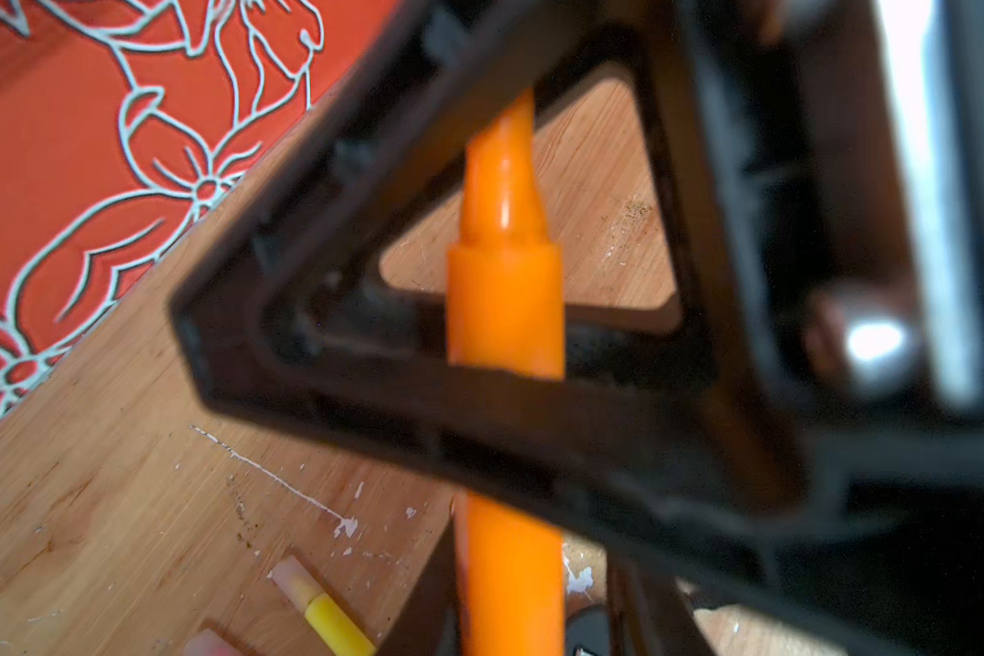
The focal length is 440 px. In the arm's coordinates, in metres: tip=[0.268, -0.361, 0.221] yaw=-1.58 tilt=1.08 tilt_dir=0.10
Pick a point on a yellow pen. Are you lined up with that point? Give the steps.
Yellow pen: at (332, 624)
Spot straight below the gripper: (602, 560)
Offset right in the image: about -0.164 m
Offset up in the image: about -0.028 m
Image right, in the arm's axes = (cos(yaw), sin(yaw)) = (cos(-1.58), sin(-1.58)) = (-0.009, -1.000)
Image up, in the arm's axes = (-sin(yaw), cos(yaw)) = (1.000, -0.009)
Move = offset right * image right + offset up * image up = -0.164 * (-0.009, -1.000) + (-0.028) * (1.000, -0.009) = (-0.027, 0.164) m
Goal = tip + move = (0.268, -0.361) + (-0.027, 0.164) = (0.241, -0.197) m
Distance to move = sqrt((-0.027)^2 + 0.164^2) = 0.166 m
Lined up (within 0.02 m)? 0.166 >= 0.02, so no
